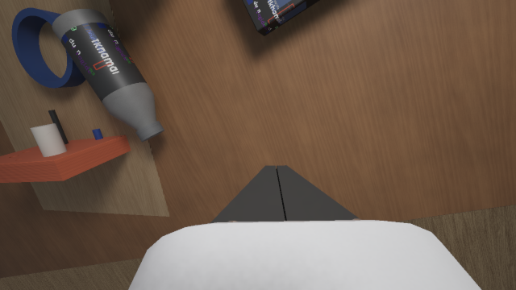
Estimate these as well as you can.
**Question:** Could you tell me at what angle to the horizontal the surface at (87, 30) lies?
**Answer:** 47 deg.

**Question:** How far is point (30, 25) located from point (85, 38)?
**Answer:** 5.2 inches.

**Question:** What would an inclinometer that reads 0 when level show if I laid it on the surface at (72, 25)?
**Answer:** 25 deg.

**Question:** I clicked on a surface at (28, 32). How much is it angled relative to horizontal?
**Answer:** 90 deg.

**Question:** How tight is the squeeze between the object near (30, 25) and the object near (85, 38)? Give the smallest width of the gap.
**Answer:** 0.2 inches.

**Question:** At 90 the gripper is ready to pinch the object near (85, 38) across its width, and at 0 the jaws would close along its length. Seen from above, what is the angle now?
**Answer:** 61 deg.

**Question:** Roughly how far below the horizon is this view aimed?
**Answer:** 67 deg.

